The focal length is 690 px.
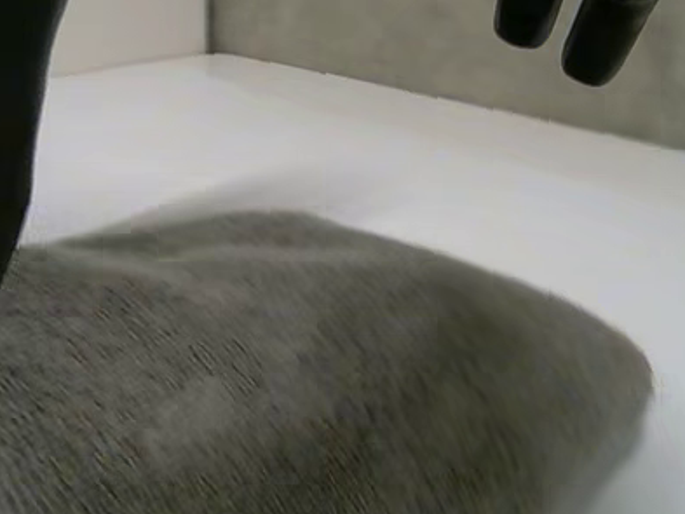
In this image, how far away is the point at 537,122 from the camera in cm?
70.8

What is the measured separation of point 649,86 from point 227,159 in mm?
411

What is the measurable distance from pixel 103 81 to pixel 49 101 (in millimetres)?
95

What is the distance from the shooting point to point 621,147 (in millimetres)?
654

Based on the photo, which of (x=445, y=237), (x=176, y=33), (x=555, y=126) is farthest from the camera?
(x=176, y=33)

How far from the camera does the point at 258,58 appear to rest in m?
0.952

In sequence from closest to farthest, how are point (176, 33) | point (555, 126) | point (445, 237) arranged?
point (445, 237) < point (555, 126) < point (176, 33)

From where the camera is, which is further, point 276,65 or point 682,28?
point 276,65

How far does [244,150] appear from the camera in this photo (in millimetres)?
619

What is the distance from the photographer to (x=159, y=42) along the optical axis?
0.908m

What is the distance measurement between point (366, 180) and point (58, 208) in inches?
9.96

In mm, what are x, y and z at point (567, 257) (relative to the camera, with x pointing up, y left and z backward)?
(0, -162, -502)

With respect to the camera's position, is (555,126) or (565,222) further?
(555,126)

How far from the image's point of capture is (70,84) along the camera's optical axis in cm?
76.8

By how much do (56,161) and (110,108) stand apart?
122mm

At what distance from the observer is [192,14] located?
94.1 cm

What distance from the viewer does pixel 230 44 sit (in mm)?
975

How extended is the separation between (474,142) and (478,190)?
9.9 centimetres

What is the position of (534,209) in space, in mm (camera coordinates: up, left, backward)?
(38, -152, -549)

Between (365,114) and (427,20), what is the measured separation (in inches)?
6.23

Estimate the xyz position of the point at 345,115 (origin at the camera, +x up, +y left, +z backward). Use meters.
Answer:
(0.145, -0.003, -0.703)

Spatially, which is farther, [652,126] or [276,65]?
[276,65]

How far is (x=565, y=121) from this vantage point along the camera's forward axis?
2.362 feet
